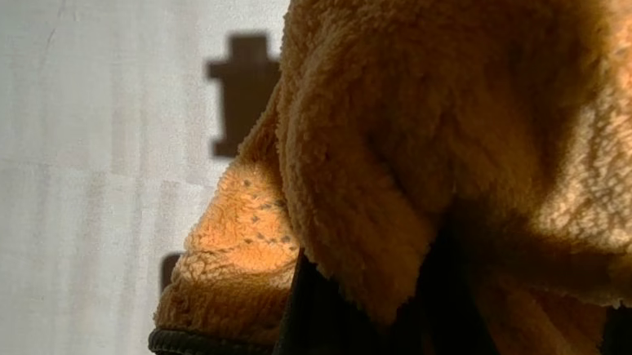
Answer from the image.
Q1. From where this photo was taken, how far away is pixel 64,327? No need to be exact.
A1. 9 in

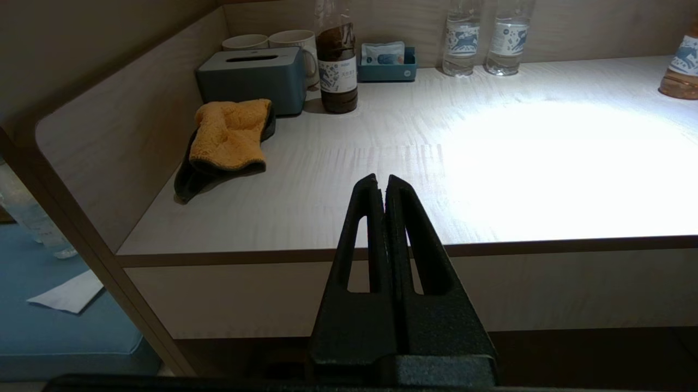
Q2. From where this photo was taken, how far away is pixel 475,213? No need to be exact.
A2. 16 in

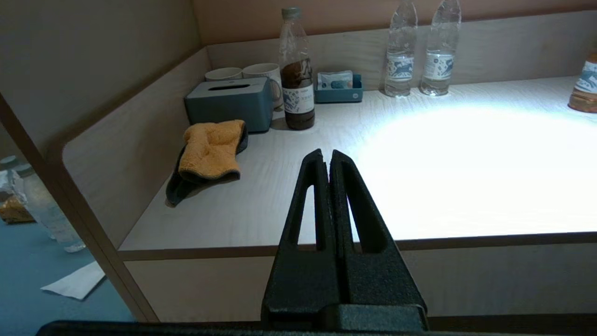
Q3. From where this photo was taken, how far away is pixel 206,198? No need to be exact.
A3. 19 in

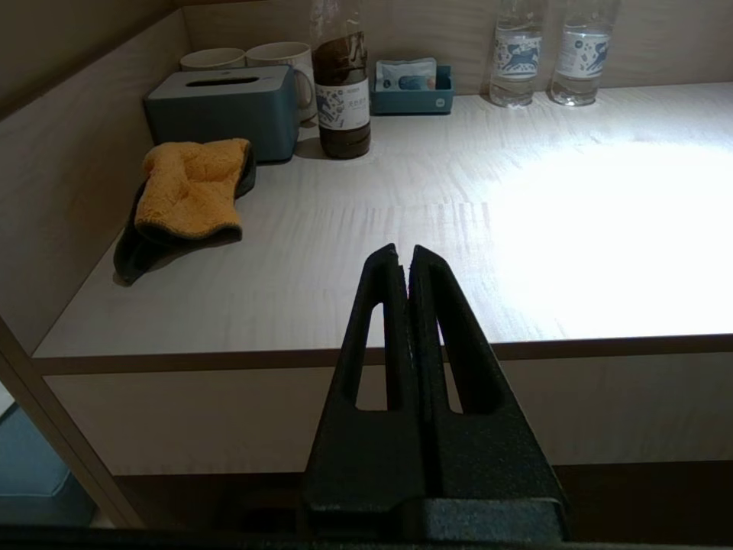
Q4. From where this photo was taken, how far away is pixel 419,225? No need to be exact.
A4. 20 in

